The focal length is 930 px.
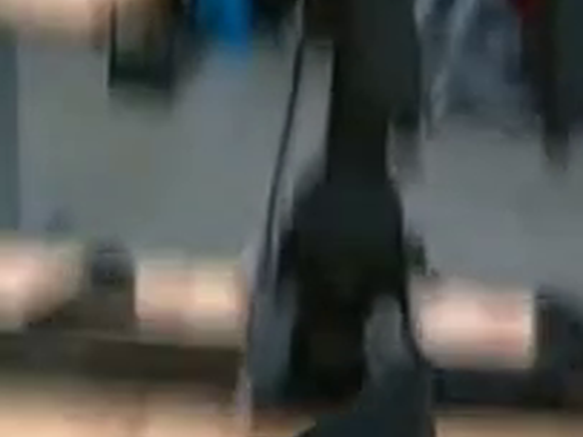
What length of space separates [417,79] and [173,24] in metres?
2.105

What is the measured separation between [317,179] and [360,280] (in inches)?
2.77

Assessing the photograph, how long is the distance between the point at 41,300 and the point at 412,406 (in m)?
0.678

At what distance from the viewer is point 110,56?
196.8cm

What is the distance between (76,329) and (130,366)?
58 mm

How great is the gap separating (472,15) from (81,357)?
316.8 cm

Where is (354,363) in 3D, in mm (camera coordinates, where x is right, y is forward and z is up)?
(45, 645, -99)

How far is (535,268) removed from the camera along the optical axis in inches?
107.27

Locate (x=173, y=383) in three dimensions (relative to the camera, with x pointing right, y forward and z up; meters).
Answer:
(-0.075, 0.664, -0.112)

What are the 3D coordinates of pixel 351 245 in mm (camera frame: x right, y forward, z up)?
(40, 591, -17)

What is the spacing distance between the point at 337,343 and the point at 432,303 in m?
0.174

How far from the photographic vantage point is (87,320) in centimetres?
71.7

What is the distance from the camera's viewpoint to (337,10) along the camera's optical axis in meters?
0.190

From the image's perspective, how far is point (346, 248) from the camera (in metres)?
0.592

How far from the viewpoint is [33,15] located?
5.844 feet

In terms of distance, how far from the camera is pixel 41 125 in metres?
3.194

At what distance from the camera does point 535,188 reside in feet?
10.760

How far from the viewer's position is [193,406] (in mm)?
657
